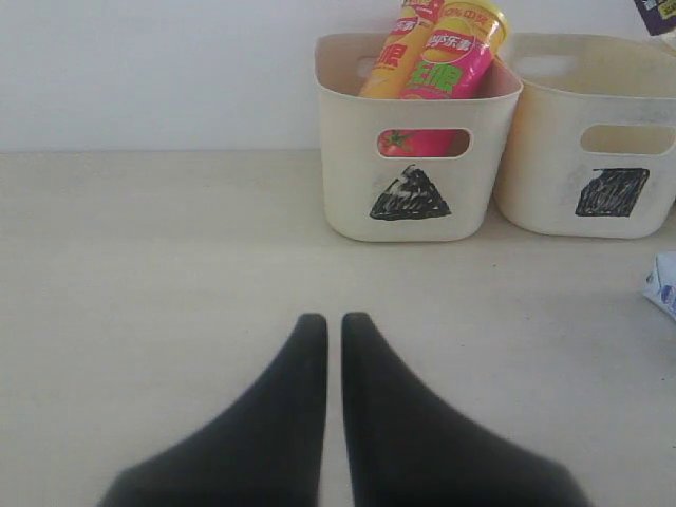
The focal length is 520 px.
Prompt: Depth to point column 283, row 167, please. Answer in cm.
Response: 64.0 centimeters

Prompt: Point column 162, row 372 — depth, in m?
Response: 0.360 meters

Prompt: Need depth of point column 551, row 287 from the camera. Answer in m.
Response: 0.446 meters

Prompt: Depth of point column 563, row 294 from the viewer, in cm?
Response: 43.8 centimeters

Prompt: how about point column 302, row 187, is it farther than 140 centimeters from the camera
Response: No

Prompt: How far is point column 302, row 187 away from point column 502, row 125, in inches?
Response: 9.5 inches

